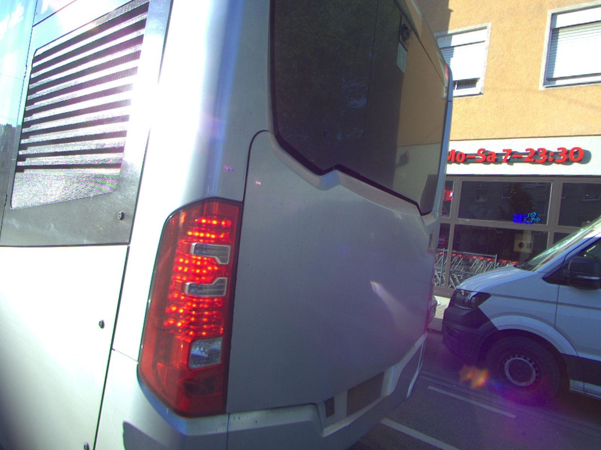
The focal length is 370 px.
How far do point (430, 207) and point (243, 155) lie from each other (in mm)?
1872

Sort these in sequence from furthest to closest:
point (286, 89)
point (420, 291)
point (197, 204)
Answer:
point (420, 291)
point (286, 89)
point (197, 204)

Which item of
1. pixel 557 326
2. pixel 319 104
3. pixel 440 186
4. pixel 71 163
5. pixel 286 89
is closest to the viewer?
pixel 286 89

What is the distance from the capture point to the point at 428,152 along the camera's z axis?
2483 millimetres

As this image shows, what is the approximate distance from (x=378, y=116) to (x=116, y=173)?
1.22 metres

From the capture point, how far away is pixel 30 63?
2.00 m

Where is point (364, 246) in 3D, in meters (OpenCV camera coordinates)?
(0.30, 0.10, 1.73)

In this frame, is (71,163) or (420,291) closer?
(71,163)

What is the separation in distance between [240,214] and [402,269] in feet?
4.25

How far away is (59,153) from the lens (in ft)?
6.25

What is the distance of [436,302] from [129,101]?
8.12 ft

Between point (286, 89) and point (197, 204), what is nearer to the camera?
point (197, 204)

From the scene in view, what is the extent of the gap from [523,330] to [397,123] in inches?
126

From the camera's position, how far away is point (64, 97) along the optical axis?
191cm

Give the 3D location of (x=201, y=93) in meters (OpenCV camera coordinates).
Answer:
(-0.36, -0.47, 1.38)

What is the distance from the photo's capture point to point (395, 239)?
2.03 m

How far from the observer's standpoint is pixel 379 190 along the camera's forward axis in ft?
6.96

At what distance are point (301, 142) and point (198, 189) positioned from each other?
1.39 feet

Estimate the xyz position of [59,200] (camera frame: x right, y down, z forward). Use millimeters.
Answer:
(-1014, -98, 1572)

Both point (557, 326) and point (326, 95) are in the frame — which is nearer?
point (326, 95)

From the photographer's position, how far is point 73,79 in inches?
72.4

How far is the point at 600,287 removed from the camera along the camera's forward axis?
142 inches

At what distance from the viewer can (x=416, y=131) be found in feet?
7.42
